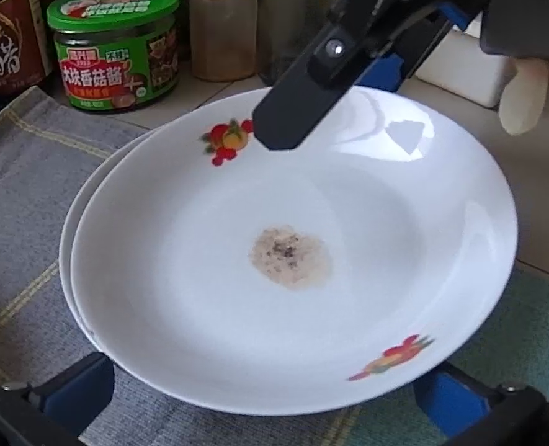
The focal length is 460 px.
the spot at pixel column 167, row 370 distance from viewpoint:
14.9 cm
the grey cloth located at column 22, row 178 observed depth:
26.7 cm
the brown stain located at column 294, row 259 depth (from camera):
20.3 cm
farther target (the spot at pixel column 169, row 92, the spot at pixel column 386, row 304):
The spot at pixel column 169, row 92
